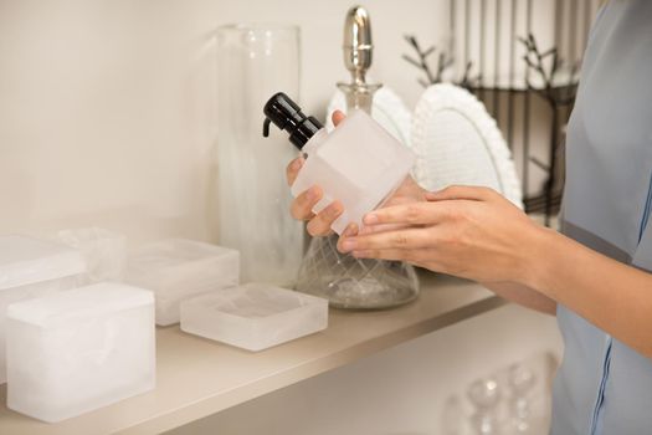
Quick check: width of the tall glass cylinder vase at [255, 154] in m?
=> Around 0.08 m.
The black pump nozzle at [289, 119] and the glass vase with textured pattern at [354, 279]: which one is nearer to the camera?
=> The black pump nozzle.
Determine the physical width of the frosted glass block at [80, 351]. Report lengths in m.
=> Around 0.14 m.
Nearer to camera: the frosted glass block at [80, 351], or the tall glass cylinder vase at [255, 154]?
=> The frosted glass block.
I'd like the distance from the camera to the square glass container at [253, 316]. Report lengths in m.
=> Around 1.62 m.
